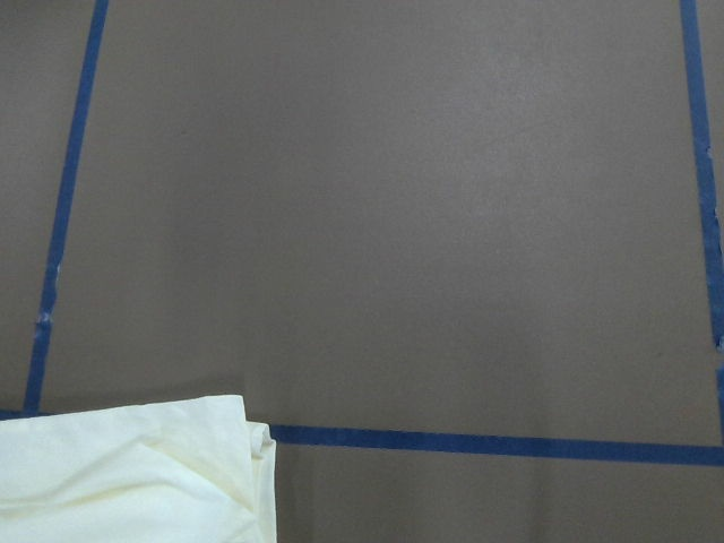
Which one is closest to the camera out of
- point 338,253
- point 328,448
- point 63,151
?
point 328,448

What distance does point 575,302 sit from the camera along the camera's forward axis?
30.1 cm

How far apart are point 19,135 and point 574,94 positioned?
369mm

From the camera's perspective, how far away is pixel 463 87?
338 millimetres

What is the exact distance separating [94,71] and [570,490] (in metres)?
0.401

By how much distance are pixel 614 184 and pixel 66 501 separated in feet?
1.211

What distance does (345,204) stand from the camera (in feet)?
1.069

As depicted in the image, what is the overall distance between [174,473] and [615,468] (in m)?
0.242

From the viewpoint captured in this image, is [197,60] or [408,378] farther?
[197,60]

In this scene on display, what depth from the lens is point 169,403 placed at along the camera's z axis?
0.304 meters

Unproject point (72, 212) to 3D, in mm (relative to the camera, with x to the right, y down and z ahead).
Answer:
(-188, -37, 339)

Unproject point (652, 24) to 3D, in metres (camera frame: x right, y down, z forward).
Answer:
(0.187, -0.160, 0.338)

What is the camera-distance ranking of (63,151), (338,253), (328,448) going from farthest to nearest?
(63,151)
(338,253)
(328,448)

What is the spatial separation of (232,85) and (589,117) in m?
0.232

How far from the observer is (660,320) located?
0.969 ft

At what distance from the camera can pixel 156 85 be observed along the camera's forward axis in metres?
0.356

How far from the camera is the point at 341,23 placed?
356 millimetres

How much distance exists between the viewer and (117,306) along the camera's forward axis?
0.322 metres

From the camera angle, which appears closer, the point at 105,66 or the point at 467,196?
the point at 467,196

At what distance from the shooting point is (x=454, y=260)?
312mm

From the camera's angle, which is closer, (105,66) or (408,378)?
(408,378)

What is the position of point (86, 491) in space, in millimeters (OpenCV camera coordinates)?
(-157, 126, 295)

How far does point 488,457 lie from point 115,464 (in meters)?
0.210
